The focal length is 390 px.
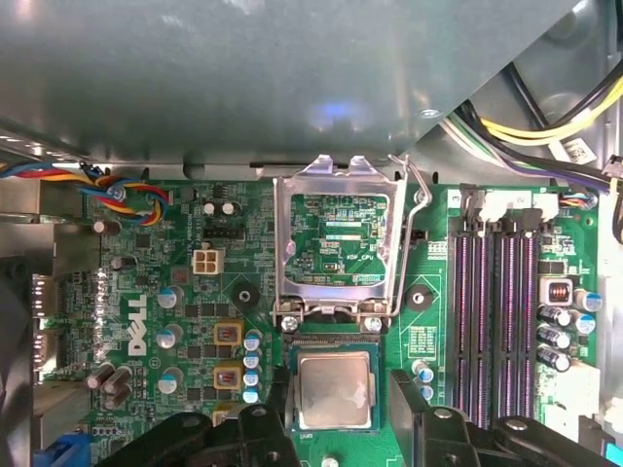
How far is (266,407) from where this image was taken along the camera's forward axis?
115mm

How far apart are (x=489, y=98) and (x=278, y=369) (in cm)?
15.3

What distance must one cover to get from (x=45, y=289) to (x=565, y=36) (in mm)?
256

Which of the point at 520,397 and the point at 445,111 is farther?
the point at 520,397

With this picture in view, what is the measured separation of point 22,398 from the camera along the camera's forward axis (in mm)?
114

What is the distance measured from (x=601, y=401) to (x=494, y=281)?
8.0 centimetres

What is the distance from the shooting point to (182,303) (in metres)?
0.17

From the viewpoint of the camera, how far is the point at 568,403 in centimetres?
16.1

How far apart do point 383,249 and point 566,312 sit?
79mm

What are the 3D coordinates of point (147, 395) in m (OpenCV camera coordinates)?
(-0.071, 0.068, 0.165)

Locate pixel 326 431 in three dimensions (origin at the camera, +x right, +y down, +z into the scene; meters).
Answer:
(0.006, 0.083, 0.166)

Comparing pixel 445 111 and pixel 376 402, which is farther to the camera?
pixel 376 402

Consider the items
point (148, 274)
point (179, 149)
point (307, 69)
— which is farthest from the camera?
point (148, 274)

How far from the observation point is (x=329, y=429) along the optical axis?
6.40 inches

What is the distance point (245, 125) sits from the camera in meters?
0.11

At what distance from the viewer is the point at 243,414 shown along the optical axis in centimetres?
11.1

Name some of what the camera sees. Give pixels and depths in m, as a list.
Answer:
- socket (333, 342): 0.163 m

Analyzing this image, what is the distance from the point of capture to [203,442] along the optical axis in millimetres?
97
